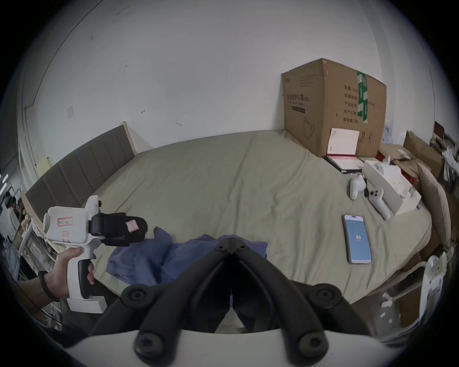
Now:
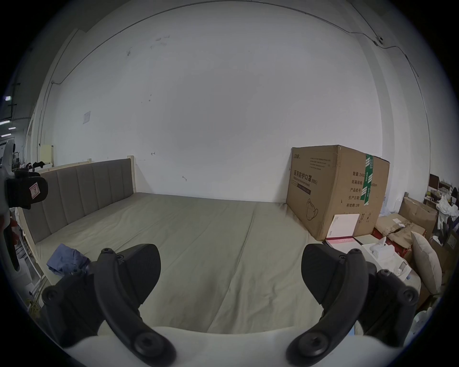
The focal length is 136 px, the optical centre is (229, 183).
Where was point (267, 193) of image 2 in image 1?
[264, 121]
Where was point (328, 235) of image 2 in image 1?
[328, 151]
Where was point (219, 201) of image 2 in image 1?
[217, 136]
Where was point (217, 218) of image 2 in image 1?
[215, 149]
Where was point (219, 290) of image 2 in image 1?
[219, 204]
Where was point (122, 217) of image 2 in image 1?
[127, 175]
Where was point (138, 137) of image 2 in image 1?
[124, 102]
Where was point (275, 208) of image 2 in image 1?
[274, 133]
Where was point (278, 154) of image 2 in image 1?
[268, 81]
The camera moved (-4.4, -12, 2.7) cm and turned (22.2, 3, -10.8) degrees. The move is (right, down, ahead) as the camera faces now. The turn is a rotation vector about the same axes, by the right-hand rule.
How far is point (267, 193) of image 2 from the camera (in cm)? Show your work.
Match in image 1: (264, 121)
Lens distortion: too large to triangulate
Estimated depth ~ 116.6 cm
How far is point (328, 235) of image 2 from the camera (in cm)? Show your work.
Match in image 1: (328, 151)
Lens distortion: too large to triangulate
Estimated depth ~ 56.4 cm
